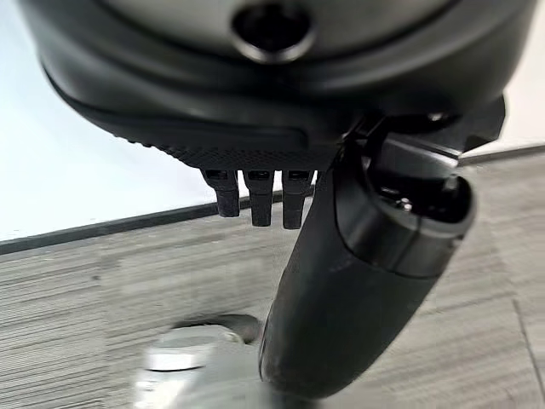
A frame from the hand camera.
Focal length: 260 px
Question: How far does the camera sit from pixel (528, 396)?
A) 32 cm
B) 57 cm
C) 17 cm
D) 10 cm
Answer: B

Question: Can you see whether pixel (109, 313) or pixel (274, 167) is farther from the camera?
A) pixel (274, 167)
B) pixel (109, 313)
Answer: B

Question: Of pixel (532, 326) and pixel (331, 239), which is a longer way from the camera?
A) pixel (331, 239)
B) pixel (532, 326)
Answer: B

